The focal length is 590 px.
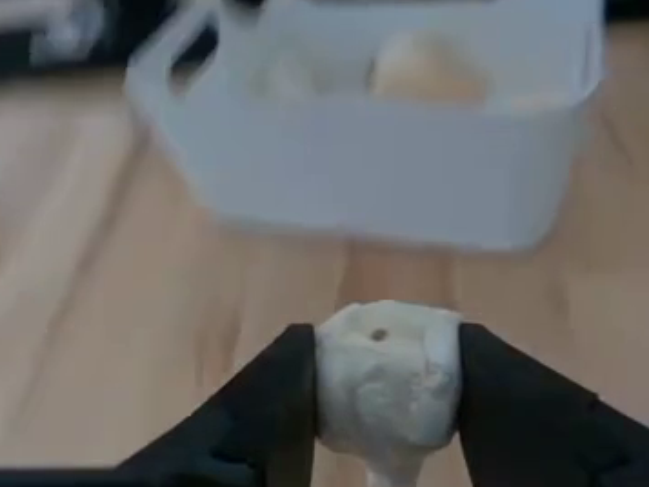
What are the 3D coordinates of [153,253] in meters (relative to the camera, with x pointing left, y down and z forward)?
(0.085, 0.005, 0.298)

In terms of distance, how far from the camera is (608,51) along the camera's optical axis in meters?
0.36

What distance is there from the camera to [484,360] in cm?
8.8

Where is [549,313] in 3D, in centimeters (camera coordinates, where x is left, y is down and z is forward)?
(-9.1, 2.8, 23.4)

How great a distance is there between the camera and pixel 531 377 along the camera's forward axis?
0.264ft

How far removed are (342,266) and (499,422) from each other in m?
0.19

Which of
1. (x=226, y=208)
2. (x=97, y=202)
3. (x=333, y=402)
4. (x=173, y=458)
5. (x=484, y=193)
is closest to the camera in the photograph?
(x=173, y=458)

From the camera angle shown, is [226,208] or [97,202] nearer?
[226,208]

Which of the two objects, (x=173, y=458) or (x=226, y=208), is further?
(x=226, y=208)

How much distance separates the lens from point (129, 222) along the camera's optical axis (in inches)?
12.54

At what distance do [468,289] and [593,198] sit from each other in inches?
3.19

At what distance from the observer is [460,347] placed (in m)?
0.10

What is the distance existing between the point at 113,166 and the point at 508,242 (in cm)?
23.5

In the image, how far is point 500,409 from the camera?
80 millimetres

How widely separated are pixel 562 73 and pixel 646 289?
0.12m

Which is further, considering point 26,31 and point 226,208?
point 26,31

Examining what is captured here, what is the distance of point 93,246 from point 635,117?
0.29 m

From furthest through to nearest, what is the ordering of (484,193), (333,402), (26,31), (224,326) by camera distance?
(26,31), (224,326), (484,193), (333,402)

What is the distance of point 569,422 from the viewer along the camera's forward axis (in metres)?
0.07

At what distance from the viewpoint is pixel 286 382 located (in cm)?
8.0

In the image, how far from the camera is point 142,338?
26.1 centimetres

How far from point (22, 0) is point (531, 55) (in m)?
0.49

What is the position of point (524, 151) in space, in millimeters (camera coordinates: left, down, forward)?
(-72, -33, 211)
